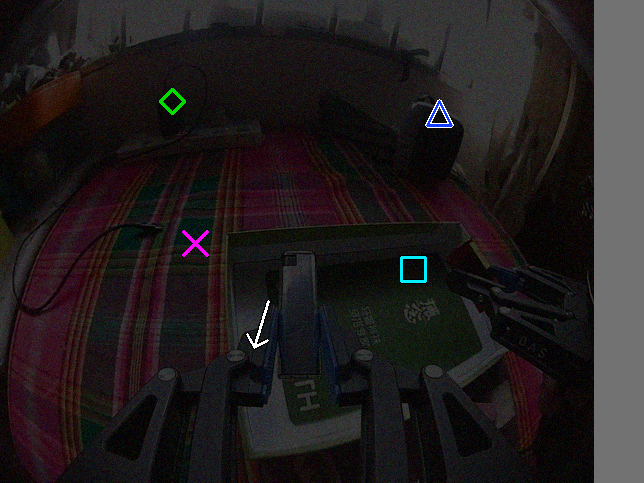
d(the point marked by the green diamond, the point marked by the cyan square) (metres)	0.404
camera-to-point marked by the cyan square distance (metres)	0.203
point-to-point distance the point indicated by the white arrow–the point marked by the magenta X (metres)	0.143
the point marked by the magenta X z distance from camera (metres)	0.195
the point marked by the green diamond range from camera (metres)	0.262
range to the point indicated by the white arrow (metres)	0.082
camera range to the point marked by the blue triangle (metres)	0.249
